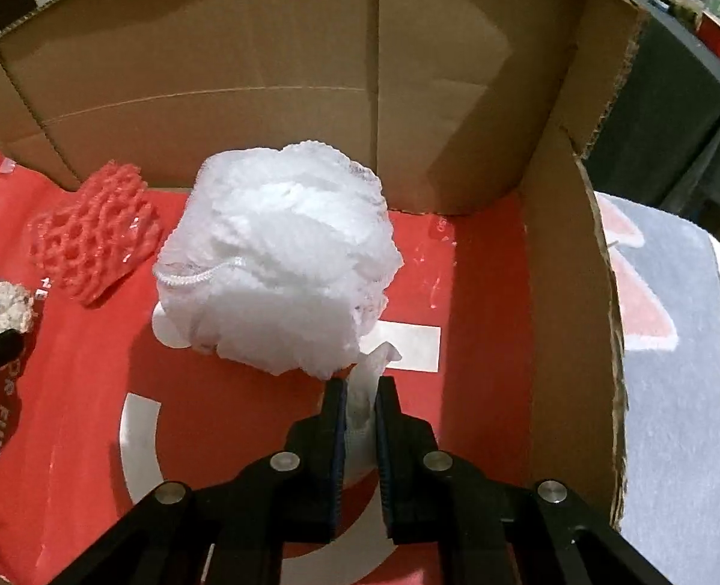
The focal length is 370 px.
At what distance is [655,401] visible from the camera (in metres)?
0.137

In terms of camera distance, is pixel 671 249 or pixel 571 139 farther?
pixel 671 249

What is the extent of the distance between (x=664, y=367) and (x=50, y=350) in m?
0.334

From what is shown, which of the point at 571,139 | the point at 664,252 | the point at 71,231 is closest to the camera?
the point at 571,139

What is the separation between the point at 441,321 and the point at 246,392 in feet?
0.291

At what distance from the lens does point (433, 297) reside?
164mm

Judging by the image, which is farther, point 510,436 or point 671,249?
point 671,249

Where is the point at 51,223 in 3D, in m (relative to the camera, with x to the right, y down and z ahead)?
(-0.137, -0.031, 0.121)

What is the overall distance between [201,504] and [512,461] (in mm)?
99

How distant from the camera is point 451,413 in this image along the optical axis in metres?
0.138

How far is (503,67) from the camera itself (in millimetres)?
103

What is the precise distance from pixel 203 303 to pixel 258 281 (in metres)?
0.023

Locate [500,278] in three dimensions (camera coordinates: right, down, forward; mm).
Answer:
(59, -6, 147)

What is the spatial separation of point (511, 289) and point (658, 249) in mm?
134

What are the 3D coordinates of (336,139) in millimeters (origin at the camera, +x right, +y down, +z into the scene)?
(-10, -65, 149)

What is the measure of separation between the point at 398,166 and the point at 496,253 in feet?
0.188

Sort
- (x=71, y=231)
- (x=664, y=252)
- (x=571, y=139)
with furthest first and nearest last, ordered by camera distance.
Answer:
(x=664, y=252)
(x=71, y=231)
(x=571, y=139)

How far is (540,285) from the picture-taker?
0.121m

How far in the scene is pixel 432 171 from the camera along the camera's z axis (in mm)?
155

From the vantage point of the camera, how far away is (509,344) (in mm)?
131

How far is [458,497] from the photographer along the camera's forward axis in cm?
6.4

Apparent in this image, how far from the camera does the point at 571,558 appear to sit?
4.3 cm

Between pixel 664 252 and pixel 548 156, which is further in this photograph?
pixel 664 252
